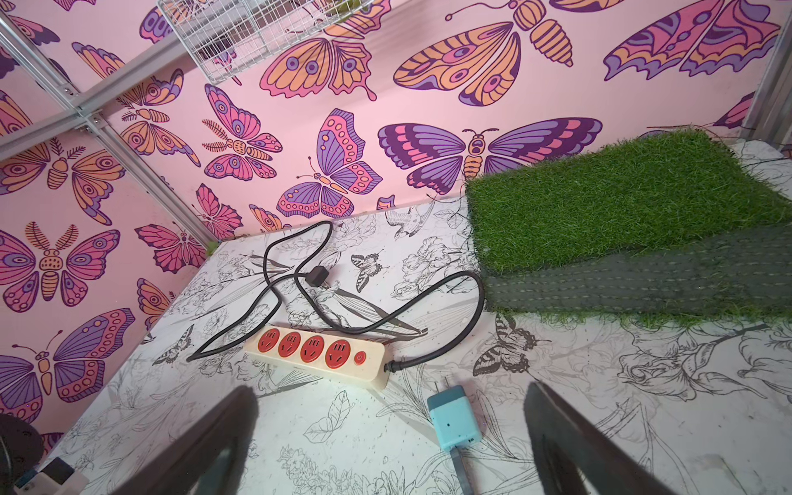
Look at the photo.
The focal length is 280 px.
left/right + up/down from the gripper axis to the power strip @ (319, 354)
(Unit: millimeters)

It's 97 millimeters to the left and 207 millimeters down.

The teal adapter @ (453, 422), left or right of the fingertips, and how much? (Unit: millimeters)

Probably 61 millimeters to the right.

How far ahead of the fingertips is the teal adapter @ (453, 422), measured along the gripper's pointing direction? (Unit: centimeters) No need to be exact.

About 11 centimeters, forward only.

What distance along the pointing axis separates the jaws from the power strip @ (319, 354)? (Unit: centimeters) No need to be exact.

21 centimeters in the pointing direction.

